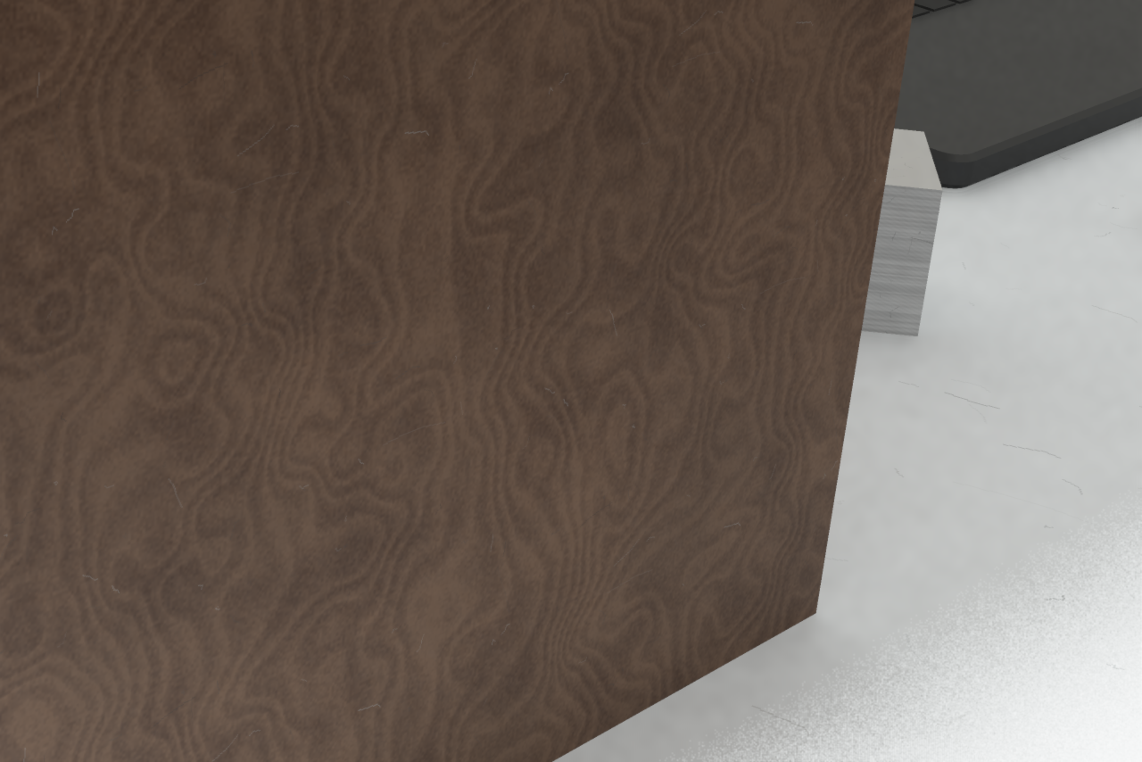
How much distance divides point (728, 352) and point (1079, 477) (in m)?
0.183

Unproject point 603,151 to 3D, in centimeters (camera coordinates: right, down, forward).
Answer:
(0.6, -4.2, 48.9)

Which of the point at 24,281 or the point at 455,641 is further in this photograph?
the point at 455,641

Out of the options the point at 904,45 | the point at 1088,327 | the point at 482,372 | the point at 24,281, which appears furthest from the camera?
the point at 1088,327

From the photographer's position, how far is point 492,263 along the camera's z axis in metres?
0.474

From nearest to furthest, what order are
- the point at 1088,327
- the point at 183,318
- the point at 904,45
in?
the point at 183,318 < the point at 904,45 < the point at 1088,327

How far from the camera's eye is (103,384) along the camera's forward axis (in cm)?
40.8

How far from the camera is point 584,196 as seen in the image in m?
0.489

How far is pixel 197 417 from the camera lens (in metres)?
0.428

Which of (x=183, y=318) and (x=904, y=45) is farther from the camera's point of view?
(x=904, y=45)

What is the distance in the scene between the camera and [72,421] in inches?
15.98

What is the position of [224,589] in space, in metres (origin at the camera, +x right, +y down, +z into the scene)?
(-0.058, 0.035, 0.448)

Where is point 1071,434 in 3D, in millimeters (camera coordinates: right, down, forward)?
(135, 14, 722)

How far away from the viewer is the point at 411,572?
0.488 m

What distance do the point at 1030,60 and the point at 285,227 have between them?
0.610 m

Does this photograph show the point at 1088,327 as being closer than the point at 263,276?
No

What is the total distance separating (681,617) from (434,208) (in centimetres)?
14.6

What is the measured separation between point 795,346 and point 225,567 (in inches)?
6.50

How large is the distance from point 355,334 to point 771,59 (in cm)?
11.7

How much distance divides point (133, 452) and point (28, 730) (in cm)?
4.7

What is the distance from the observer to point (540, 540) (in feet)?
1.696

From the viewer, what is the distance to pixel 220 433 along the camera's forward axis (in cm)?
43.3

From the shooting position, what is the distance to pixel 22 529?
406 millimetres
